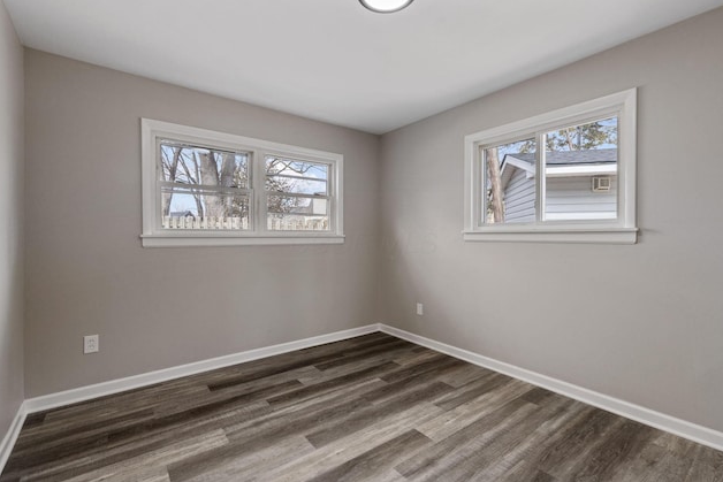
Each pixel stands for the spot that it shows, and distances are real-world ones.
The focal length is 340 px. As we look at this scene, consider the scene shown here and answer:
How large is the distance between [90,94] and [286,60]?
1442mm

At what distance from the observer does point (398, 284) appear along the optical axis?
4.00 meters

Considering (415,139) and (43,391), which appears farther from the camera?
(415,139)

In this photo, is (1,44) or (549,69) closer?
(1,44)

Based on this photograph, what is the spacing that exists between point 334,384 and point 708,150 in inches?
112

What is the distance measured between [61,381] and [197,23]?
2.57 m

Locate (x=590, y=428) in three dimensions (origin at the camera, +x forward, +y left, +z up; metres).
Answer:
(2.08, -1.40, -1.15)

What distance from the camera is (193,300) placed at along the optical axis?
294cm

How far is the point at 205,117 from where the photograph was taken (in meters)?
2.99

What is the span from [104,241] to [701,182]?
12.8 ft

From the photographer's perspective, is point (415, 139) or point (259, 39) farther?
point (415, 139)

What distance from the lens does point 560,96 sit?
8.37 ft

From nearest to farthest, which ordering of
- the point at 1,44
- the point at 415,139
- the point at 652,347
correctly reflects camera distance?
the point at 1,44
the point at 652,347
the point at 415,139

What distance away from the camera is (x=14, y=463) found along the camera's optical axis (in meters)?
1.79

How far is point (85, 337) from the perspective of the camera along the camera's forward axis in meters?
2.48

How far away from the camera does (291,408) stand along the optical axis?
235 cm

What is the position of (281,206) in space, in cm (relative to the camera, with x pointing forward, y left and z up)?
(354, 83, 36)

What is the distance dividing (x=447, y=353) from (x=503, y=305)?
0.82 metres

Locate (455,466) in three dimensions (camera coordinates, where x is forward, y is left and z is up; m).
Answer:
(1.76, -0.49, -1.17)

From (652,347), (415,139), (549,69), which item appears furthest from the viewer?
(415,139)

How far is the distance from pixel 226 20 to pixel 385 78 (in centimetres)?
122

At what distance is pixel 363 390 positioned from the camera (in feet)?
8.60

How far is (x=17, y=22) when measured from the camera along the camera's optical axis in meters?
2.03
